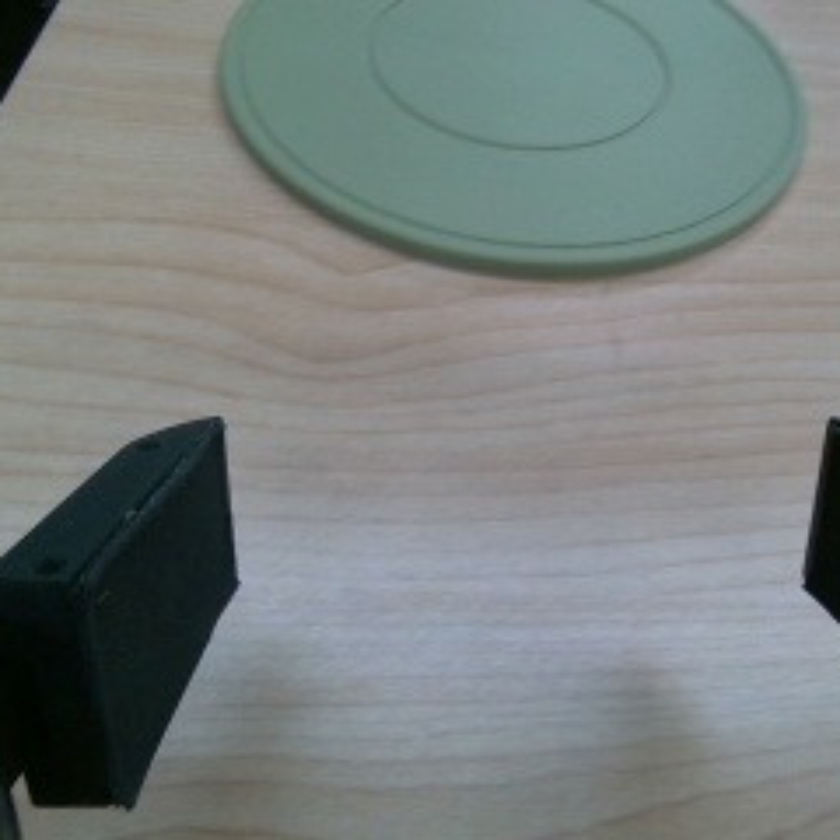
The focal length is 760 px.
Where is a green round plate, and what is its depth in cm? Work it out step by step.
Position in the image: (533, 134)
Opposite edges: (243, 136), (803, 136)
Span in the image = 803 - 243 = 560 px
Real span ≈ 14.4 cm
Distance = focal length * real span / span in the image = 760 * 14.4 / 560 = 19.5 cm
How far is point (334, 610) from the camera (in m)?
0.125
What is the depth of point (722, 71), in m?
0.213
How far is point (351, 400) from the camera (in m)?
0.147
